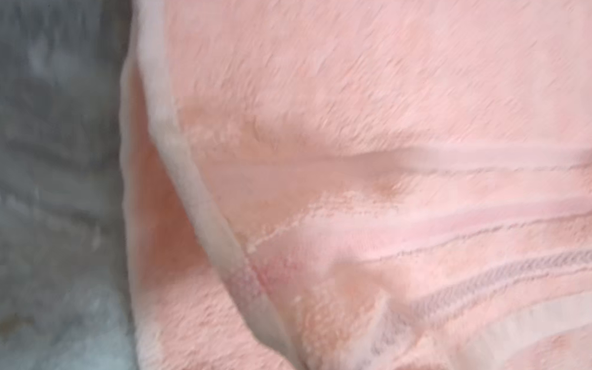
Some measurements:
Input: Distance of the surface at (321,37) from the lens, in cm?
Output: The surface at (321,37) sits about 13 centimeters away.
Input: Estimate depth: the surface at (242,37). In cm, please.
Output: About 13 centimeters.
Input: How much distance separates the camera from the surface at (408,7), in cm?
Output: It's 15 centimeters away.
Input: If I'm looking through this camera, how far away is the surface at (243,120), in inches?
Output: The camera is 5 inches from the surface at (243,120).
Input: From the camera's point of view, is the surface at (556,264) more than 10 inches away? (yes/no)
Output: no
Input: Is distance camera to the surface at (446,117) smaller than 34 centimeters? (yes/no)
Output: yes
